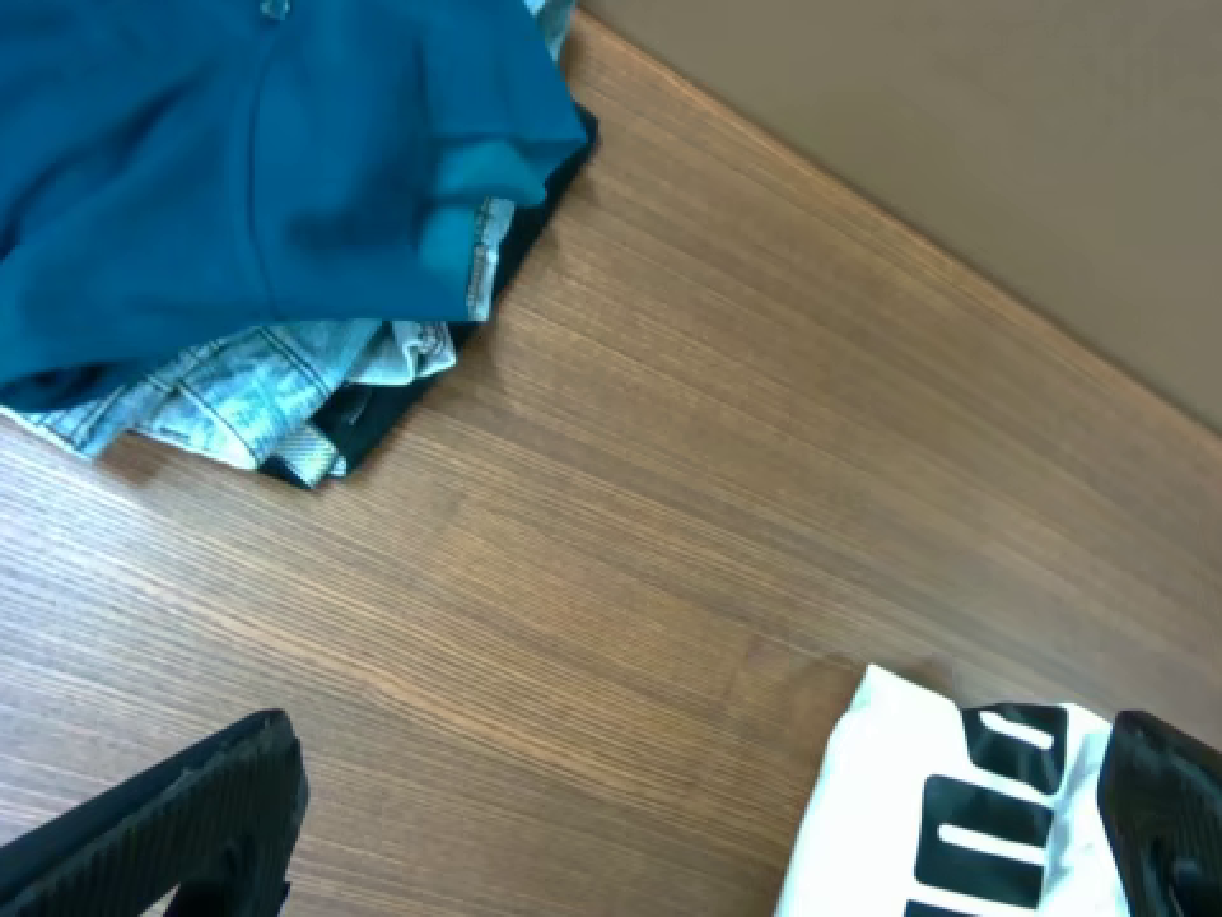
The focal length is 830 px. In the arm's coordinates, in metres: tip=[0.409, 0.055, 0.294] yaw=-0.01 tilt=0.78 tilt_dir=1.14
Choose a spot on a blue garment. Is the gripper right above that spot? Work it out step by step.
Blue garment: pixel (174, 182)
Where the gripper would land: (447, 685)
Error right in the image: about -0.114 m
Error up in the image: about 0.169 m
Image right, in the arm's axes = (cos(yaw), sin(yaw)) = (cos(-0.01), sin(-0.01)) = (1.000, -0.010)
Image up, in the arm's axes = (-sin(yaw), cos(yaw)) = (0.010, 1.000)
Move = error right * image right + error up * image up = -0.114 * (1.000, -0.010) + 0.169 * (0.010, 1.000) = (-0.112, 0.170) m
Target = tip + move = (0.409, 0.055) + (-0.112, 0.170) = (0.297, 0.225) m
Length of the move = sqrt((-0.112)^2 + 0.170^2) = 0.204 m
Lined up (within 0.02 m)? 0.204 >= 0.02, so no
